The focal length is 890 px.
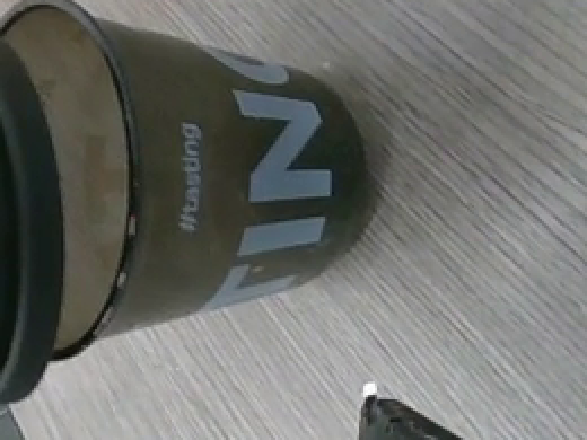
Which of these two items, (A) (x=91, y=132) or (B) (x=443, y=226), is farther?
(B) (x=443, y=226)

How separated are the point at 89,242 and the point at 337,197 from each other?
7.8 cm

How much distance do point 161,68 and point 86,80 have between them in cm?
1.7

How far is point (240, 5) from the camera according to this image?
0.978ft

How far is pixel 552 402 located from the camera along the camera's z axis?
223mm

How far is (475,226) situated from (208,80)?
7.9 cm

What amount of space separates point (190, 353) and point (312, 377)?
0.06m

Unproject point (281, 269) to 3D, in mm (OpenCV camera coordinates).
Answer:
(-4, 13, 238)

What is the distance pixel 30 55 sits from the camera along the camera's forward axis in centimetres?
20.9

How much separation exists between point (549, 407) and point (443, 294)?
40 millimetres

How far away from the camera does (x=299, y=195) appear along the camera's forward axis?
228 mm

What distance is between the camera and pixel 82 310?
193 mm

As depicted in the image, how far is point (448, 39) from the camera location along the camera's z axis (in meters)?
0.24

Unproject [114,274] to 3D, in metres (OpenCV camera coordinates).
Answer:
(-0.039, 0.012, 0.191)

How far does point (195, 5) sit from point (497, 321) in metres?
0.15

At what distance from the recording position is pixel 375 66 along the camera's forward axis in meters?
0.26

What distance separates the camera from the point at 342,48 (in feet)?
0.88

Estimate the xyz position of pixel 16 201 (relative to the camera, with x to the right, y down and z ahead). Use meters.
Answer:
(-0.055, -0.004, 0.171)

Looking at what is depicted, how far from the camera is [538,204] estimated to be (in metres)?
0.23

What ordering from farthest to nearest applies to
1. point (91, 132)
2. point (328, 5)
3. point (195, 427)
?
point (195, 427) → point (328, 5) → point (91, 132)

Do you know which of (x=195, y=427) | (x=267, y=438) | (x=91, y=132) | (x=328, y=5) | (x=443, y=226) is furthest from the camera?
(x=195, y=427)

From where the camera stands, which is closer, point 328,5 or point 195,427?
point 328,5

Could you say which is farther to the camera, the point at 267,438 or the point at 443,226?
the point at 267,438
